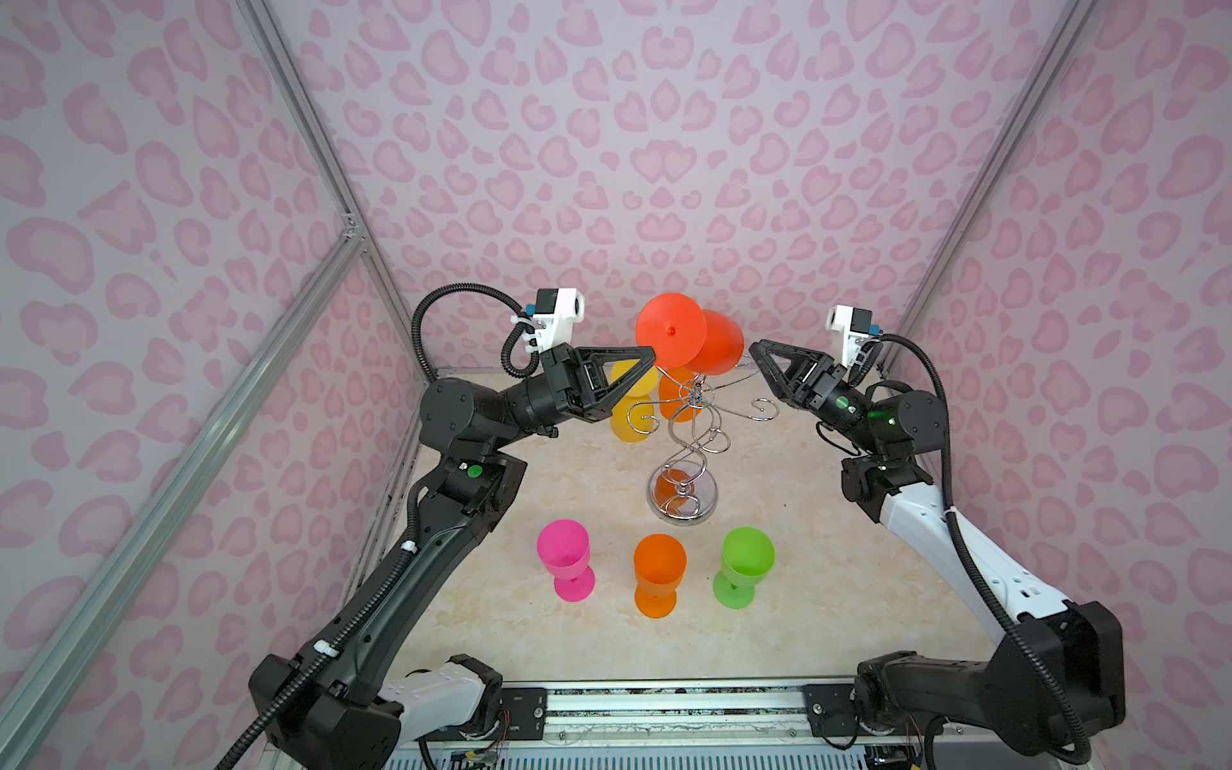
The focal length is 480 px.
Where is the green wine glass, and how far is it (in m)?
(749, 557), 0.807 m
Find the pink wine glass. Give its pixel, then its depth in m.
(563, 546), 0.792 m
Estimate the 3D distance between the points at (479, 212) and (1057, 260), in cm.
101.8
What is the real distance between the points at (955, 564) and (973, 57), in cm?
79.8
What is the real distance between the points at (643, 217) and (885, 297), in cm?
59.6
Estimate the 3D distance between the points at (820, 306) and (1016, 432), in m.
0.463
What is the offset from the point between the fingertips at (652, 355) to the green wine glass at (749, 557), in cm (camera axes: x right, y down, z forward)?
17.5, 30.4, 31.5
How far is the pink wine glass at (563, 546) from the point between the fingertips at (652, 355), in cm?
43.3
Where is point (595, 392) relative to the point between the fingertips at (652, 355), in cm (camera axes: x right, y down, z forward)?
-5.8, 3.9, -1.3
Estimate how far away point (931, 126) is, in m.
0.838
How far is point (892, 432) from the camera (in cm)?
54.1
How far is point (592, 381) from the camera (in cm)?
49.0
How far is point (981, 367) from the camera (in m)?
0.955
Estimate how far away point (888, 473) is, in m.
0.587
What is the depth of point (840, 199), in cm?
93.8
